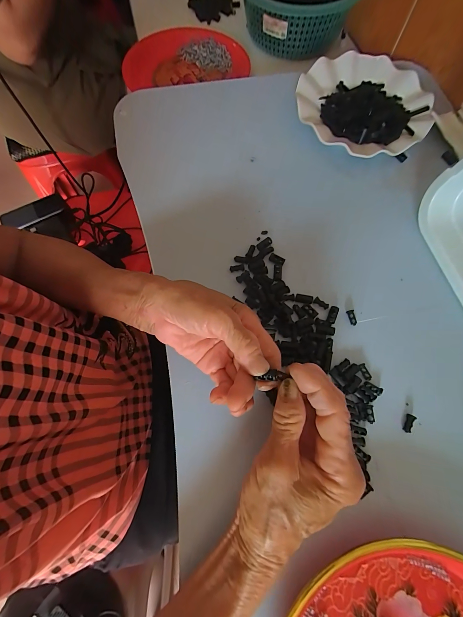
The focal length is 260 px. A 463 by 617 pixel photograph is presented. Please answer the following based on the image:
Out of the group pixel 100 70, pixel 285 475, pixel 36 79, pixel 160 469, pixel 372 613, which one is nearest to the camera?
pixel 285 475

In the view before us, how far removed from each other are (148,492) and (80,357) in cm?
22.2

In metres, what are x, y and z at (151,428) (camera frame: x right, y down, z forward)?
(-0.115, 0.171, 0.378)

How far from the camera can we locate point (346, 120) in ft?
1.146

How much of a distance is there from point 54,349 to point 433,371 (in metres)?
0.362

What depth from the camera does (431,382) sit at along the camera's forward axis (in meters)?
0.263

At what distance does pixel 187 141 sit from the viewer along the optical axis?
0.440 m

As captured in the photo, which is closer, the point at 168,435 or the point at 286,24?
the point at 168,435

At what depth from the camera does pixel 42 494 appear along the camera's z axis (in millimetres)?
204

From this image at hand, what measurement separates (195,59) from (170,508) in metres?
0.786

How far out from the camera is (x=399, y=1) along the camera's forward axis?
44.6 cm

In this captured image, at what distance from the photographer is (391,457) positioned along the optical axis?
0.239 metres

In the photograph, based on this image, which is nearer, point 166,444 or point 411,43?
point 166,444

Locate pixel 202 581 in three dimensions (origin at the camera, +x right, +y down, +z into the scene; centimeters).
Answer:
(-2.0, 18.7, 18.1)

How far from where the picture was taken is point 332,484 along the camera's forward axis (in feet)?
0.542

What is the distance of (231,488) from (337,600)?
108 mm

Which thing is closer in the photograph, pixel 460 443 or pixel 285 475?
pixel 285 475

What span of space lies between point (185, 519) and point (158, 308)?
186 mm

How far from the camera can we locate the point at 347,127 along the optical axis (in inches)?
13.72

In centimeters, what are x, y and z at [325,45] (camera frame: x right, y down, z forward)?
(17.7, -49.8, 50.1)

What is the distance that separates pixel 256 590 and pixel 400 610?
0.133 meters

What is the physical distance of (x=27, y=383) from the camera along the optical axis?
0.196m

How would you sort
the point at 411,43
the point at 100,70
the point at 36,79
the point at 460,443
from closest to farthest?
the point at 460,443, the point at 411,43, the point at 36,79, the point at 100,70
